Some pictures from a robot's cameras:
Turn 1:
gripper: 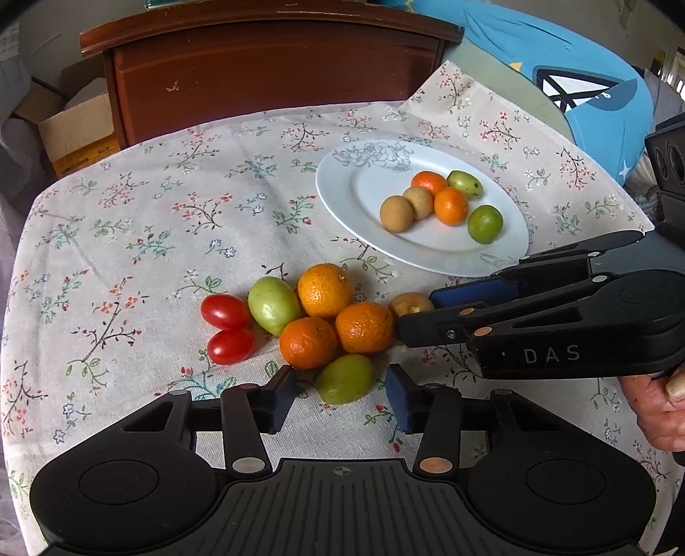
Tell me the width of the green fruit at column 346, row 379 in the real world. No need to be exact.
0.03 metres.

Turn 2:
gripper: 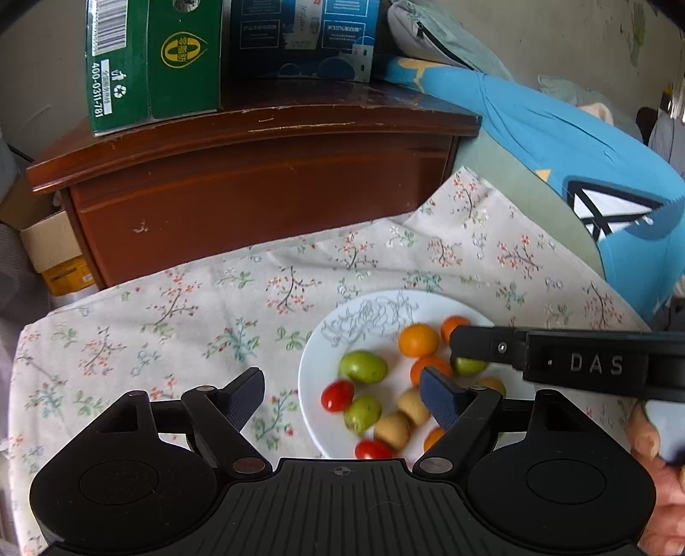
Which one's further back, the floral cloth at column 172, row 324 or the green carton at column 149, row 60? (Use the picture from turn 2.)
The floral cloth.

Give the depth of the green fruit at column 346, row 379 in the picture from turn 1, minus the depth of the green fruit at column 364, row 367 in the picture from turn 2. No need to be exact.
-0.08 metres.

